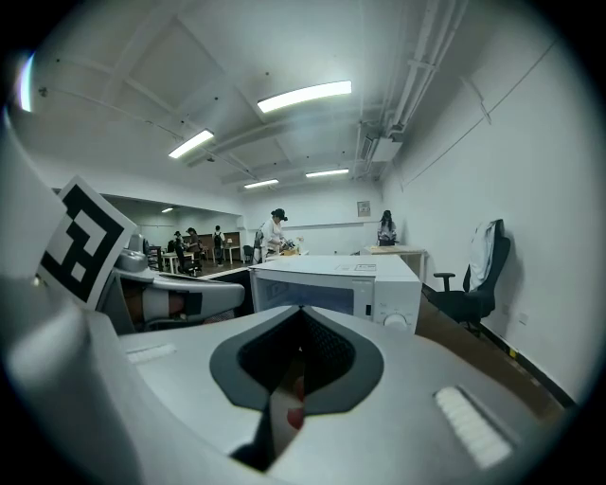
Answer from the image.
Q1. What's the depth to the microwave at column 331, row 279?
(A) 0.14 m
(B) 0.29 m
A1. (B)

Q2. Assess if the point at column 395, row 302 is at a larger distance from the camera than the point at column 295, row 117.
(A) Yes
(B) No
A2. (B)

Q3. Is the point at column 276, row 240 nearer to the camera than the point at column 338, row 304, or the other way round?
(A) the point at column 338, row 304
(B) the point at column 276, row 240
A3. (A)

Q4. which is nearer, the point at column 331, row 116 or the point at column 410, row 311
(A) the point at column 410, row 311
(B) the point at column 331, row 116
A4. (A)

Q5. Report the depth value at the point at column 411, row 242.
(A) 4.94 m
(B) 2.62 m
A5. (B)

